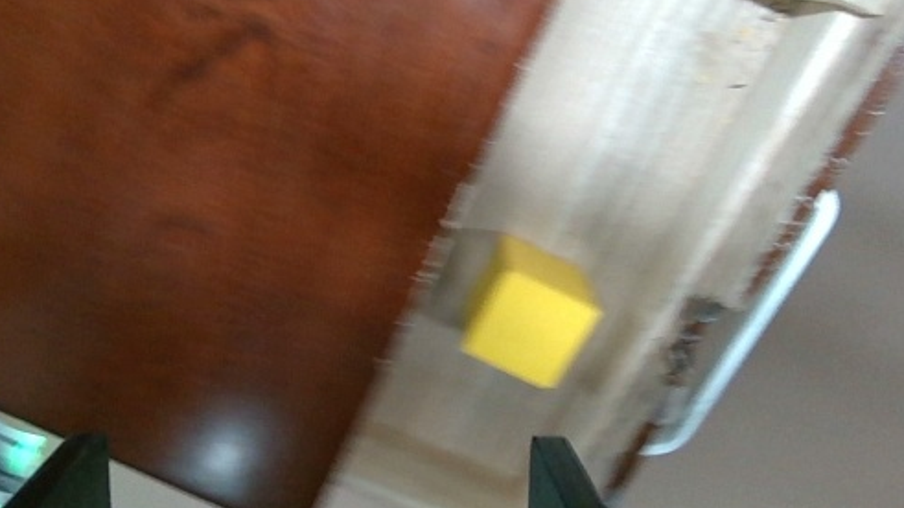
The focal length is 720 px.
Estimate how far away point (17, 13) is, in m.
0.290
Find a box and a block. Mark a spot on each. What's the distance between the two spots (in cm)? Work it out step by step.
Box: at (231, 103), depth ≈ 28.8 cm
Block: at (527, 317), depth ≈ 34.2 cm
Offset in the image plane ≈ 16.3 cm
Depth offset = 34.2 - 28.8 = 5.4 cm
Distance = √(offset in the image plane² + depth offset²) = √(16.3² + 5.4²) = 17.2 cm
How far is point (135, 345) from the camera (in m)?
0.330
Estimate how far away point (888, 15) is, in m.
0.266
